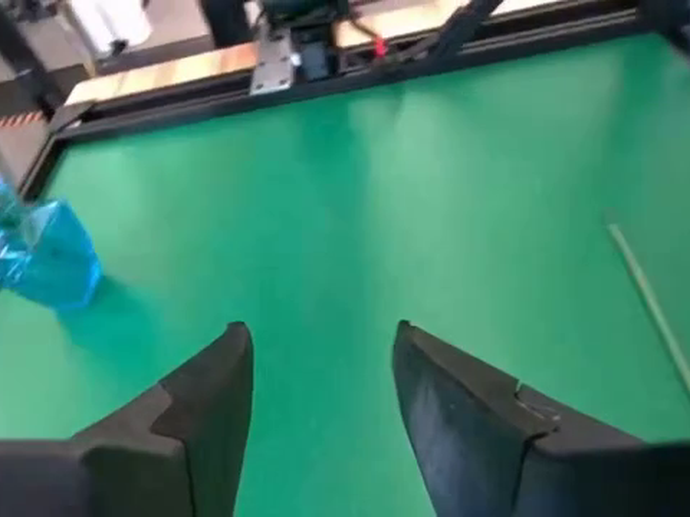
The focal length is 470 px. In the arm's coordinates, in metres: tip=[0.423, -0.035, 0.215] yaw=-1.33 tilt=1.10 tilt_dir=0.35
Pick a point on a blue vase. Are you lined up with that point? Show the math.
Blue vase: at (35, 257)
Going straight down, the gripper lands: below the image
Gap right in the image ≈ -0.246 m
Gap up in the image ≈ 0.196 m
Image right, in the arm's axes = (cos(yaw), sin(yaw)) = (cos(-1.33), sin(-1.33)) = (0.238, -0.971)
Image up, in the arm's axes = (-sin(yaw), cos(yaw)) = (0.971, 0.238)
Move = gap right × image right + gap up × image up = -0.246 × (0.238, -0.971) + 0.196 × (0.971, 0.238) = (0.132, 0.286) m
Target = tip + move = (0.423, -0.035) + (0.132, 0.286) = (0.555, 0.251) m
Distance to move = √(0.132² + 0.286²) = 0.315 m
Lined up (within 0.02 m)? 0.315 ≥ 0.02, so no
